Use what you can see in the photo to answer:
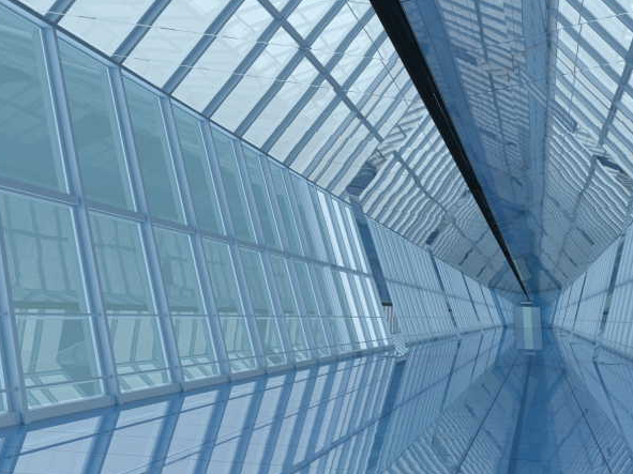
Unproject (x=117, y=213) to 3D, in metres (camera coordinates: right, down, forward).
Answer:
(-2.59, -0.32, 11.98)

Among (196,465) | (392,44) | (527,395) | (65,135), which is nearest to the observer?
(196,465)

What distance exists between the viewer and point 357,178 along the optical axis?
72.4ft

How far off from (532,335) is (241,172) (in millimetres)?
43701

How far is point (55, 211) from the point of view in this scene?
36.8 m

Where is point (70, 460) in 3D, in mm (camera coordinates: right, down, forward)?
(-1701, 1483, 6726)

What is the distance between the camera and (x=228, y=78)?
1253cm

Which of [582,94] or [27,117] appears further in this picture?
[27,117]

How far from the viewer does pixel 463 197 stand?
2145 centimetres

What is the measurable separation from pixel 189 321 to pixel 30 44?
18.0 meters

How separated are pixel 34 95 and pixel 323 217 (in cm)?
2041

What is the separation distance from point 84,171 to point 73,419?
2879 cm

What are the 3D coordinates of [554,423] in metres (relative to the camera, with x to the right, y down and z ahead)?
(2.37, 1.78, 9.93)

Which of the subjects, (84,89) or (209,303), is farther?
(84,89)

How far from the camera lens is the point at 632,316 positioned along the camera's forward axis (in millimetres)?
23335

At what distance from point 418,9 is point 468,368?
42.4 ft

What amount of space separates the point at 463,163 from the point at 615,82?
17.0ft

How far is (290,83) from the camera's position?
1201 centimetres

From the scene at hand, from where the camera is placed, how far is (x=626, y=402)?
12.5m

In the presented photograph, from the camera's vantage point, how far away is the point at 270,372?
55.1 feet

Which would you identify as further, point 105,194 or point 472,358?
point 105,194

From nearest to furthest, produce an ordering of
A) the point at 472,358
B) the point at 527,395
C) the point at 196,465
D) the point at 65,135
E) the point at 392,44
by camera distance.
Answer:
the point at 196,465 < the point at 392,44 < the point at 65,135 < the point at 527,395 < the point at 472,358

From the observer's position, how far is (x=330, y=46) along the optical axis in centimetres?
947
